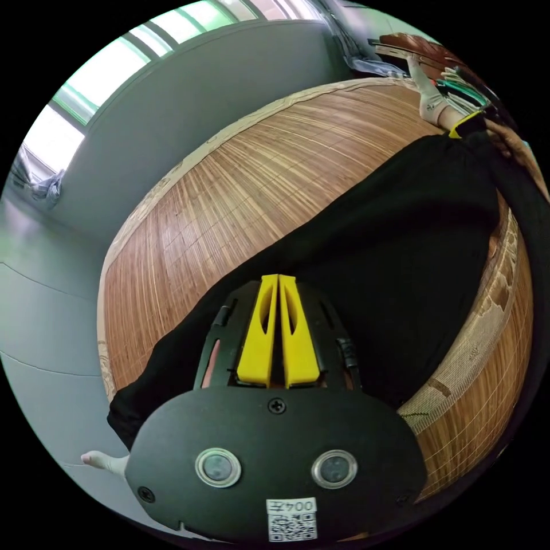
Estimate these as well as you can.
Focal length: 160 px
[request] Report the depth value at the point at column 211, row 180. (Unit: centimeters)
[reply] around 36.1 cm
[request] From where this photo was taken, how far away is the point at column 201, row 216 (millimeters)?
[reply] around 326 mm
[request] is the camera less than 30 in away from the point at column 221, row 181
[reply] yep
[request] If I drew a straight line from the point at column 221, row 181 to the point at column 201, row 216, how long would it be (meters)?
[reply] around 0.109 m
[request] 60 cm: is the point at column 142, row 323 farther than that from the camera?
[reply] nope
